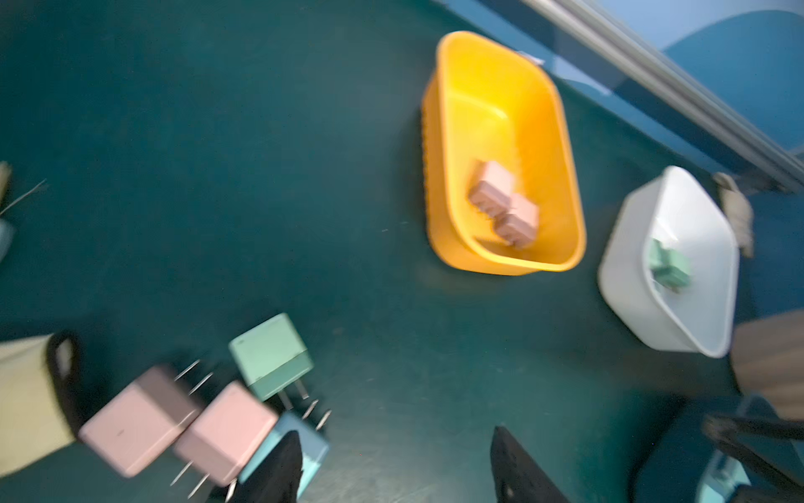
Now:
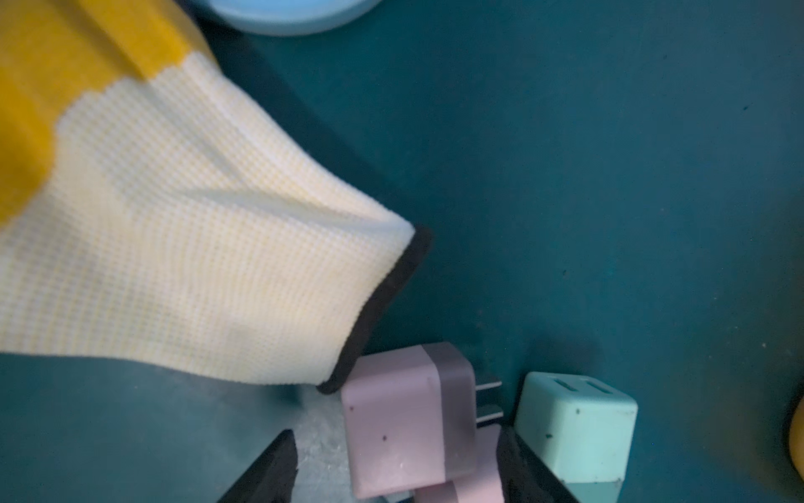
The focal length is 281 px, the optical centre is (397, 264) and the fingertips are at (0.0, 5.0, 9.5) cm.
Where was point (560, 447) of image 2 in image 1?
[245, 365]
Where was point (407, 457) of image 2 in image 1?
[144, 433]
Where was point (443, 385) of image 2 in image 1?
[141, 387]
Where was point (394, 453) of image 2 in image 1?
[134, 436]
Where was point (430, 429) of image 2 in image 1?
[149, 411]
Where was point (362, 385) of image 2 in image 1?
[91, 421]
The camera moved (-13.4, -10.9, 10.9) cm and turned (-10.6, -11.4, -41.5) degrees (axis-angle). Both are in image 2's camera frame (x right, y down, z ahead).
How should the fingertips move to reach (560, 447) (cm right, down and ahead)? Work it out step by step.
In image 1: (245, 365)
Lens distortion: small
With the camera's turn undone = (245, 365) rotated by (10.6, 11.4, 41.5) degrees = (301, 214)
Shift in x = 301 - 560 = -259 px
Pixels from centre = 301 - 397 = -96 px
Depth = (focal length · move right - pixels from centre · move ahead) / shift = (281 · (-13.4) - (-96) · 10.9) / (-259) = (-3765.4 - (-1046.4)) / (-259) = -2719 / (-259) = 10.5 cm
Right of the camera ≈ 6.1 cm
Down from the camera ≈ 6.4 cm
From the fingertips = (right, down, depth) - fingertips = (6.1, 6.4, 10.5) - (0.0, 5.0, 9.5) = (6.1, 1.4, 1.0) cm
Between the fingers? no
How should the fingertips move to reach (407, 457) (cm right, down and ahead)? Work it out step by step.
In image 1: (144, 433)
Lens distortion: small
With the camera's turn undone = (144, 433) rotated by (10.6, 11.4, 41.5) degrees = (212, 203)
Shift in y = 203 - 457 = -254 px
Pixels from centre = 203 - 264 = -61 px
Depth = (focal length · move down - pixels from centre · move ahead) / shift = (281 · (-10.9) - (-61) · 10.9) / (-254) = (-3062.9 - (-664.9)) / (-254) = -2398 / (-254) = 9.4 cm
Right of the camera ≈ 0.3 cm
Down from the camera ≈ 6.0 cm
From the fingertips = (right, down, depth) - fingertips = (0.3, 6.0, 9.4) - (0.0, 5.0, 9.5) = (0.3, 1.0, -0.1) cm
Between the fingers? yes
